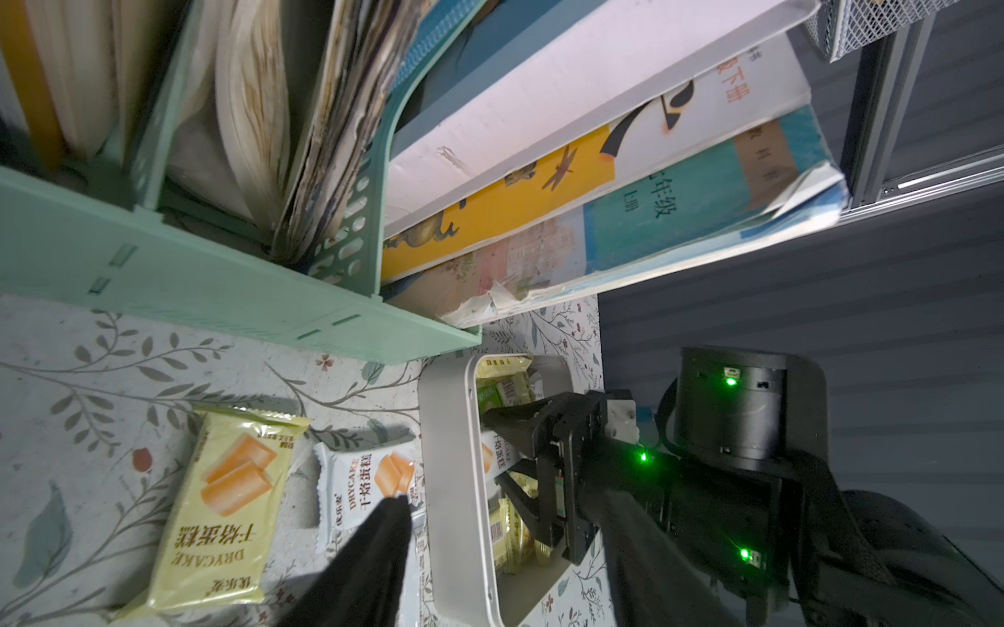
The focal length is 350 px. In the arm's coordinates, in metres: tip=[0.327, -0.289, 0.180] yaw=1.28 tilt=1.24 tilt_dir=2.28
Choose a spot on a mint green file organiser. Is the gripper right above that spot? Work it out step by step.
Mint green file organiser: pixel (92, 251)
Where the gripper would land: (242, 505)
Error right in the image ~ -0.083 m
Error up in the image ~ 0.069 m
Image right, in the arm's axes = (cos(yaw), sin(yaw)) = (cos(1.28), sin(1.28)) = (0.287, 0.958)
Image up, in the arm's axes = (-sin(yaw), cos(yaw)) = (-0.958, 0.287)
Move = error right * image right + error up * image up = -0.083 * (0.287, 0.958) + 0.069 * (-0.958, 0.287) = (-0.090, -0.060) m
Target = tip + move = (0.327, -0.289) + (-0.090, -0.060) = (0.237, -0.349) m
Distance to move = sqrt((-0.090)**2 + (-0.060)**2) = 0.108 m
Lined up (within 0.02 m)? 0.108 >= 0.02, so no
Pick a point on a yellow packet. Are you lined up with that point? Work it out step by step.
Yellow packet: pixel (221, 523)
Where the gripper would land: (242, 505)
Error right in the image ~ -0.006 m
Error up in the image ~ -0.007 m
Image right, in the arm's axes = (cos(yaw), sin(yaw)) = (cos(1.28), sin(1.28)) = (0.287, 0.958)
Image up, in the arm's axes = (-sin(yaw), cos(yaw)) = (-0.958, 0.287)
Move = error right * image right + error up * image up = -0.006 * (0.287, 0.958) + (-0.007) * (-0.958, 0.287) = (0.005, -0.008) m
Target = tip + move = (0.327, -0.289) + (0.005, -0.008) = (0.332, -0.297) m
Distance to move = sqrt(0.005**2 + (-0.008)**2) = 0.009 m
Lined up (within 0.02 m)? 0.009 < 0.02, so yes
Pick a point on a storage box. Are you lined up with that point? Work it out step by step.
Storage box: pixel (479, 597)
Where the gripper would land: (242, 505)
Error right in the image ~ 0.150 m
Error up in the image ~ -0.056 m
Image right, in the arm's axes = (cos(yaw), sin(yaw)) = (cos(1.28), sin(1.28)) = (0.287, 0.958)
Image up, in the arm's axes = (-sin(yaw), cos(yaw)) = (-0.958, 0.287)
Move = error right * image right + error up * image up = 0.150 * (0.287, 0.958) + (-0.056) * (-0.958, 0.287) = (0.097, 0.128) m
Target = tip + move = (0.327, -0.289) + (0.097, 0.128) = (0.424, -0.161) m
Distance to move = sqrt(0.097**2 + 0.128**2) = 0.161 m
Lined up (within 0.02 m)? 0.161 >= 0.02, so no
